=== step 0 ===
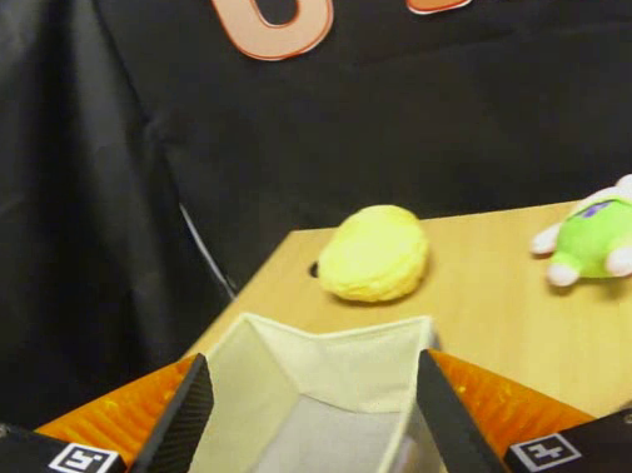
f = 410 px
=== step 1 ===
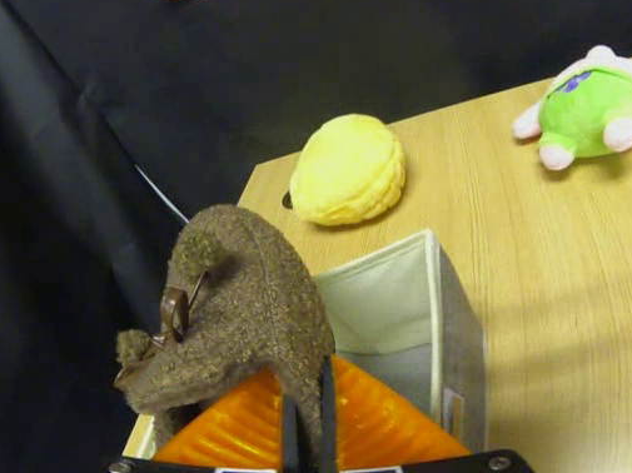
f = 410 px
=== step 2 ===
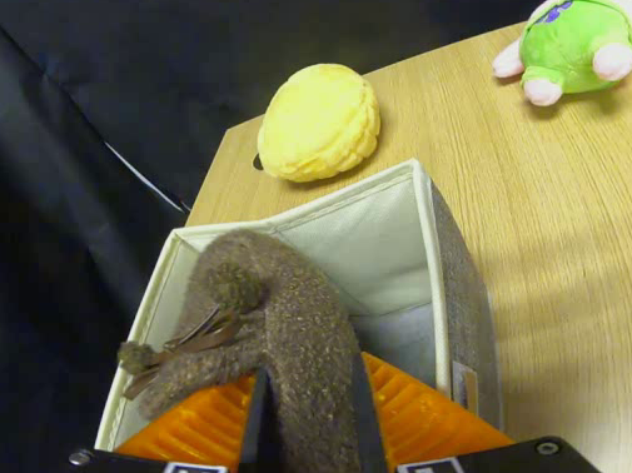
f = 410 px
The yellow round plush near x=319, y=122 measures 14.1 centimeters across.
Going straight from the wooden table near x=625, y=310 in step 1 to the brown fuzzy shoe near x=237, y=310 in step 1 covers 33.0 centimeters.
